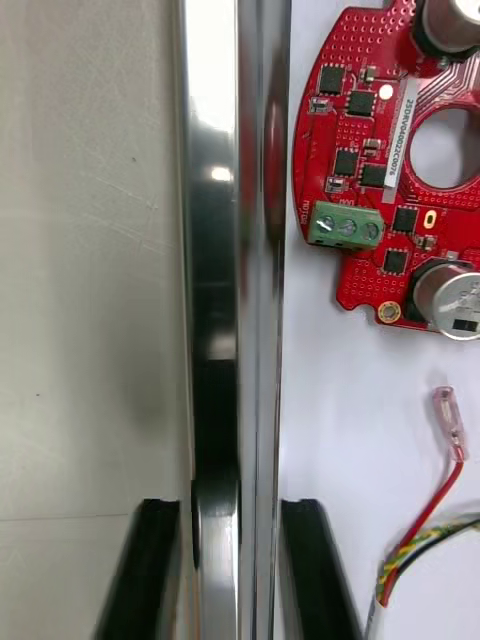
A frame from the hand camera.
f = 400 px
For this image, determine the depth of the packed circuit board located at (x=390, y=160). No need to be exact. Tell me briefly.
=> 4 in or so.
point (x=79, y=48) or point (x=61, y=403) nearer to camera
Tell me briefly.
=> Point (x=79, y=48) is the nearer one.
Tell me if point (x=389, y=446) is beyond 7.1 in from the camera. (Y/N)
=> N.
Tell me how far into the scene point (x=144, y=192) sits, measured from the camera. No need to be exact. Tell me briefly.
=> It's roughly 4 in from the lens.
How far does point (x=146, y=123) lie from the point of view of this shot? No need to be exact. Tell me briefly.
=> Its depth is about 4 in.
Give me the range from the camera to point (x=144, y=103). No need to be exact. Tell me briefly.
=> Somewhere near 4 in.
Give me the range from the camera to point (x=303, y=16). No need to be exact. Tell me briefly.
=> Its depth is about 4 in.
